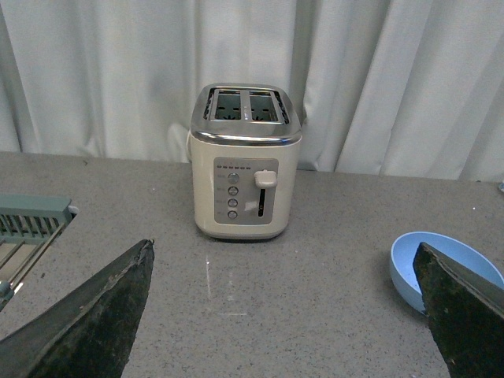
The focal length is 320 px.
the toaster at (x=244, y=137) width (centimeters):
14.1
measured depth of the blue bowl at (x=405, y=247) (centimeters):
44.8
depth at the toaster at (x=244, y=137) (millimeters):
392
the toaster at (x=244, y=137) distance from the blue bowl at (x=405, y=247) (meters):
0.278
